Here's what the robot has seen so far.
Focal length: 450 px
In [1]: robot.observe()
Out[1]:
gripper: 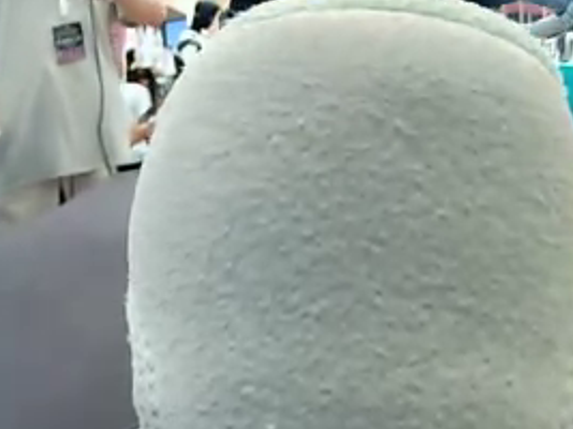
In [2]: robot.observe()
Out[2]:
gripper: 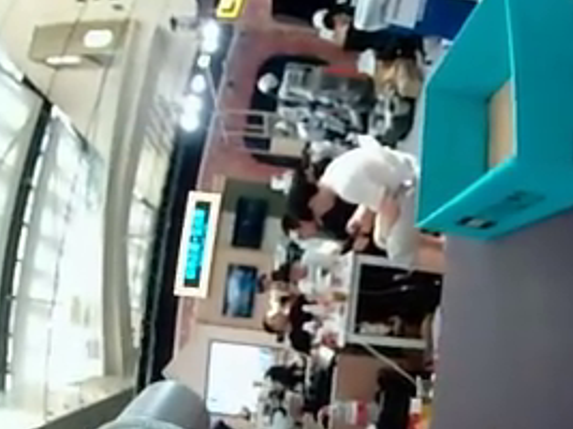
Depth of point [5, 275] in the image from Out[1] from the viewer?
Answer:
14.5 inches
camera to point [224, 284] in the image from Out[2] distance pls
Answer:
261.9 inches
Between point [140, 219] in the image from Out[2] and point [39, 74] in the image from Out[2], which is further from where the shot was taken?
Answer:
Point [140, 219] in the image from Out[2]
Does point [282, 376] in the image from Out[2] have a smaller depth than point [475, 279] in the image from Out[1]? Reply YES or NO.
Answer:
NO
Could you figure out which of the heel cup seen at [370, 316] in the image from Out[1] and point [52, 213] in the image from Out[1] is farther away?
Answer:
Point [52, 213] in the image from Out[1]
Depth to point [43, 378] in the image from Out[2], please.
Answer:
205.9 inches
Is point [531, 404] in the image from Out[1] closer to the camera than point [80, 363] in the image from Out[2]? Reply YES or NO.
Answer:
YES
